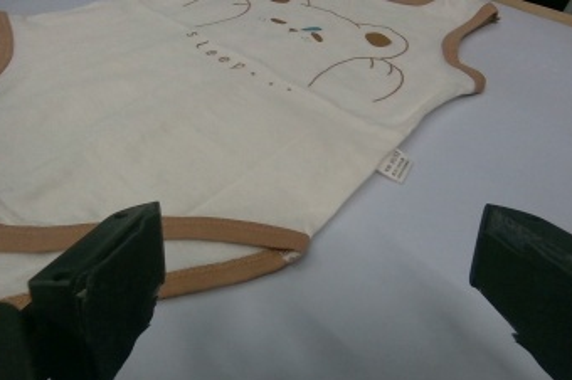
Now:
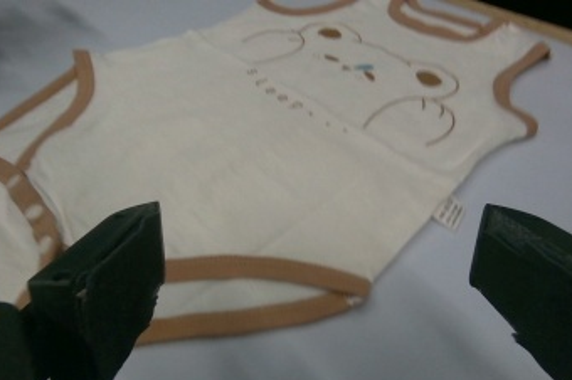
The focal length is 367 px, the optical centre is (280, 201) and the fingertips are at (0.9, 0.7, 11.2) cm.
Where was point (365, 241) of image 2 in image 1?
[306, 196]
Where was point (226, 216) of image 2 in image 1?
[155, 177]
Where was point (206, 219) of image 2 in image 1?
[132, 181]
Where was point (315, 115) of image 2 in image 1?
[258, 75]
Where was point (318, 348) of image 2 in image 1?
[253, 310]
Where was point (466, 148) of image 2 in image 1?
[413, 103]
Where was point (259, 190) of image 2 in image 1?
[194, 150]
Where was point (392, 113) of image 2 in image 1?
[339, 72]
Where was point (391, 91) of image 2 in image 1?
[339, 51]
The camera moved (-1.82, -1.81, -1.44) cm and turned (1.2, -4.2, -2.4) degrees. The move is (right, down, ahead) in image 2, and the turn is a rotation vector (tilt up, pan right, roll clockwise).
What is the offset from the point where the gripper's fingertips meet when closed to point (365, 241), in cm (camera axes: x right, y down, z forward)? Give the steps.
Match in image 1: (306, 196)
Lens distortion: small
Without the rotation = (306, 196) rotated by (-1.2, 4.2, 2.4) degrees = (333, 205)
Shift in y = 205 - 241 = -36 px
Pixels from centre = 205 - 201 = 4 px
Depth = (focal length · move down - pixels from centre · move ahead) / shift = (367 · (-1.81) - 4 · (-1.44)) / (-36) = (-664.27 - (-5.76)) / (-36) = -658.51 / (-36) = 18.3 cm
Right of the camera = (x - centre x) · depth / focal length = (365 - 280) · 18.3 / 367 = 4.2 cm
Down from the camera = (y - centre y) · depth / focal length = (241 - 201) · 18.3 / 367 = 2.0 cm
From the fingertips = (right, down, depth) - fingertips = (4.2, 2.0, 18.3) - (0.9, 0.7, 11.2) = (3.3, 1.3, 7.1) cm
Between the fingers? no
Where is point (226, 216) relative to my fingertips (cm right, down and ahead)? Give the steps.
Match in image 1: (155, 177)
Lens distortion: small
Without the rotation = (155, 177) rotated by (-1.2, 4.2, 2.4) degrees = (185, 181)
Shift in x = 185 - 226 = -41 px
Pixels from centre = 185 - 280 = -95 px
Depth = (focal length · move right - pixels from centre · move ahead) / shift = (367 · (-1.82) - (-95) · (-1.44)) / (-41) = (-667.94 - 136.8) / (-41) = -804.74 / (-41) = 19.6 cm
Right of the camera = (x - centre x) · depth / focal length = (226 - 280) · 19.6 / 367 = -2.9 cm
Down from the camera = (y - centre y) · depth / focal length = (216 - 201) · 19.6 / 367 = 0.8 cm
From the fingertips = (right, down, depth) - fingertips = (-2.9, 0.8, 19.6) - (0.9, 0.7, 11.2) = (-3.8, 0.1, 8.4) cm
Between the fingers? no
